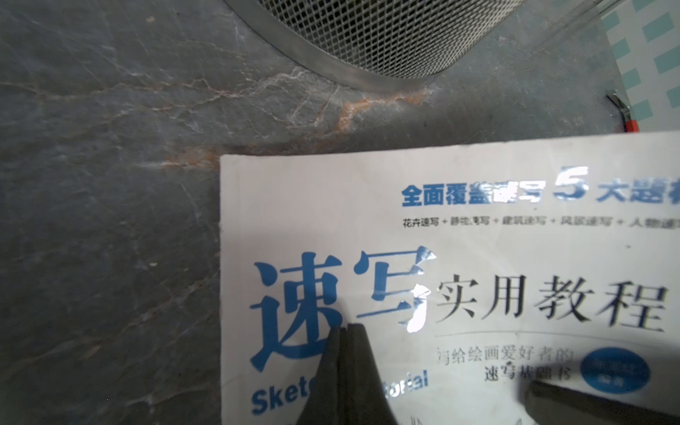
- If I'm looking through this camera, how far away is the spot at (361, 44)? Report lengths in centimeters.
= 11.9
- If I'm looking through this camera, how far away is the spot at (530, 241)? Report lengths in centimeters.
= 10.2
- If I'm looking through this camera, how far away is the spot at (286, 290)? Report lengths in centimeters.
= 9.3
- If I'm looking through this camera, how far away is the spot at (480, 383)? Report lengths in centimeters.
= 11.5
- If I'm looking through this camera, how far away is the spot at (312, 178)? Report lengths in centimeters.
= 10.7
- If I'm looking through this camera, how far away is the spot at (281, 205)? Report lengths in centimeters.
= 10.0
